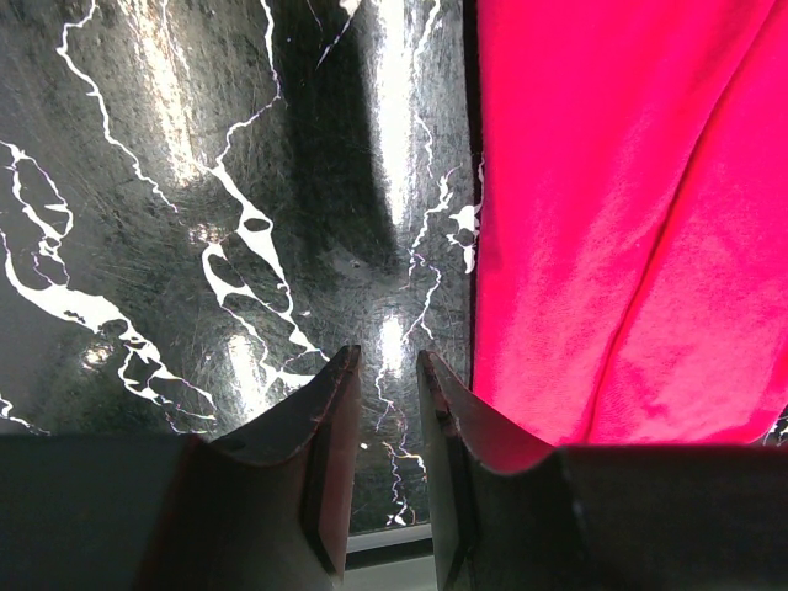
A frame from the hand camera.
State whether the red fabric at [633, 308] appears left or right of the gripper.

right

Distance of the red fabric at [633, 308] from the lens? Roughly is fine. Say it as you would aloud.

eighteen centimetres

